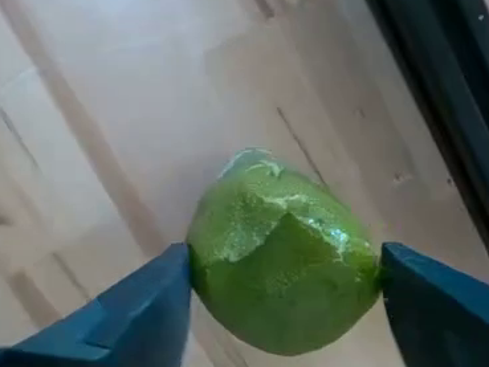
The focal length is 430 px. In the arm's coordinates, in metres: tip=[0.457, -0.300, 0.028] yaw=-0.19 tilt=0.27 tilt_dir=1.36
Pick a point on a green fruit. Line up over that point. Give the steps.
Green fruit: pixel (281, 260)
Where the gripper would land: (295, 260)
Error right in the image ≈ -0.005 m
Error up in the image ≈ 0.004 m
Image right, in the arm's axes = (cos(yaw), sin(yaw)) = (cos(-0.19), sin(-0.19)) = (0.982, -0.189)
Image up, in the arm's axes = (-sin(yaw), cos(yaw)) = (0.189, 0.982)
Move = error right × image right + error up × image up = -0.005 × (0.982, -0.189) + 0.004 × (0.189, 0.982) = (-0.004, 0.005) m
Goal = tip + move = (0.457, -0.300) + (-0.004, 0.005) = (0.453, -0.295) m
Length of the move = √((-0.004)² + 0.005²) = 0.006 m
Lined up already (within 0.02 m)? 0.006 < 0.02, so yes
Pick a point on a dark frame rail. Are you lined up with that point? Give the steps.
Dark frame rail: pixel (484, 122)
Where the gripper would land: (295, 260)
Error right in the image ≈ 0.049 m
Error up in the image ≈ 0.035 m
Image right, in the arm's axes = (cos(yaw), sin(yaw)) = (cos(-0.19), sin(-0.19)) = (0.982, -0.189)
Image up, in the arm's axes = (-sin(yaw), cos(yaw)) = (0.189, 0.982)
Move = error right × image right + error up × image up = 0.049 × (0.982, -0.189) + 0.035 × (0.189, 0.982) = (0.055, 0.025) m
Goal = tip + move = (0.457, -0.300) + (0.055, 0.025) = (0.512, -0.275) m
Length of the move = √(0.055² + 0.025²) = 0.060 m
Lined up (within 0.02 m)? 0.060 ≥ 0.02, so no
